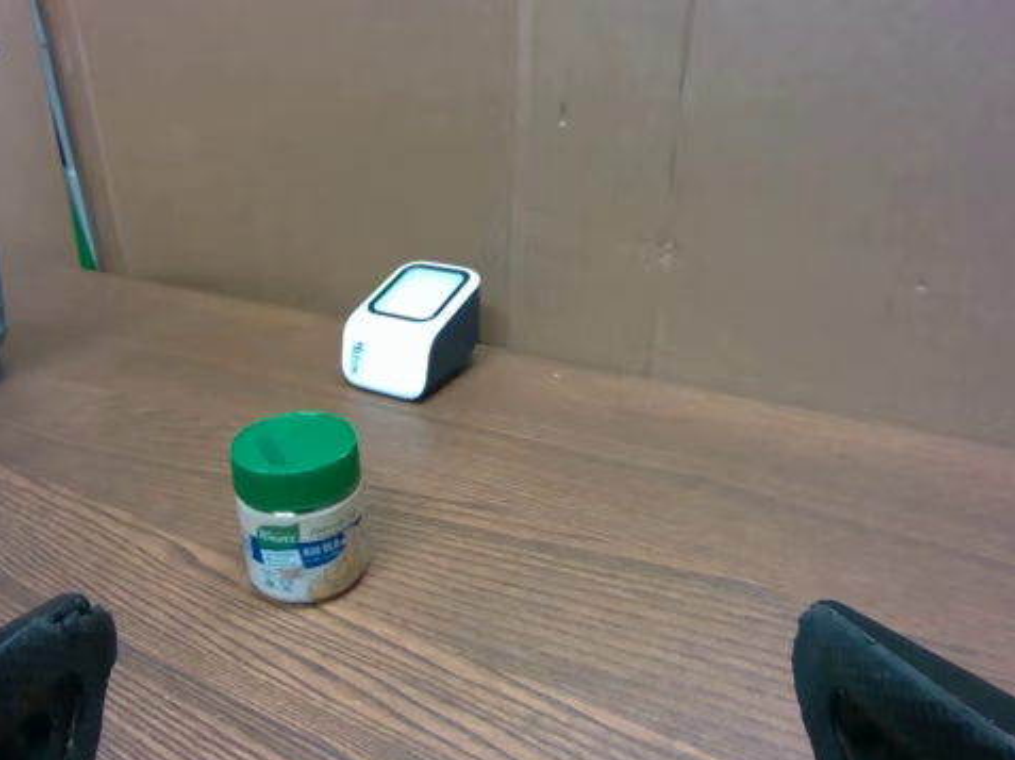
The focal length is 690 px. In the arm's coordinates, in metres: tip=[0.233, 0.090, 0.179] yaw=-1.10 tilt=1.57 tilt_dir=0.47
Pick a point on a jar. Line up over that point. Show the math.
Jar: pixel (294, 450)
Going straight down, the gripper lands: below the picture
Offset right in the picture ≈ -0.089 m
Offset up in the picture ≈ 0.235 m
Picture right, in the arm's axes = (cos(yaw), sin(yaw)) = (cos(-1.10), sin(-1.10)) = (0.454, -0.891)
Picture up, in the arm's axes = (-sin(yaw), cos(yaw)) = (0.891, 0.454)
Move = offset right · picture right + offset up · picture up = -0.089 · (0.454, -0.891) + 0.235 · (0.891, 0.454) = (0.169, 0.186) m
Target = tip + move = (0.233, 0.090) + (0.169, 0.186) = (0.402, 0.276) m
Length of the move = √(0.169² + 0.186²) = 0.251 m
Lined up already (within 0.02 m)? 0.251 ≥ 0.02, so no
